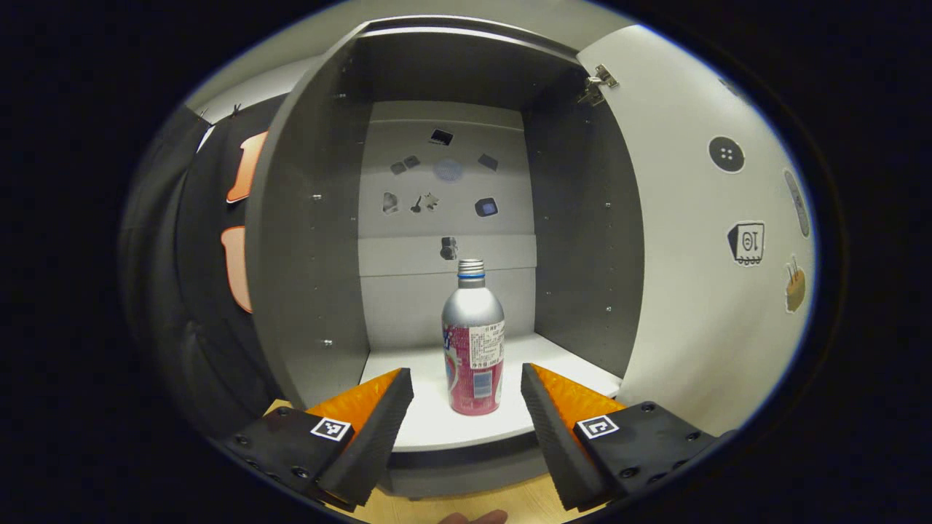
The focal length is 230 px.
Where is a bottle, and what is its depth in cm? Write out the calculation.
Location: (474, 314)
Edge pixels: (443, 339), (503, 334)
Size in pixels = sqrt((503 - 443)**2 + (339 - 334)**2) = 60 px
Actual size ~ 5.8 cm
Distance from the camera = focal length * actual size / size in pixels = 230 * 5.8 / 60 = 22.2 cm
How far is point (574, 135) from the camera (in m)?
0.313
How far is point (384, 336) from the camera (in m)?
0.426
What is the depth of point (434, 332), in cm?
44.7
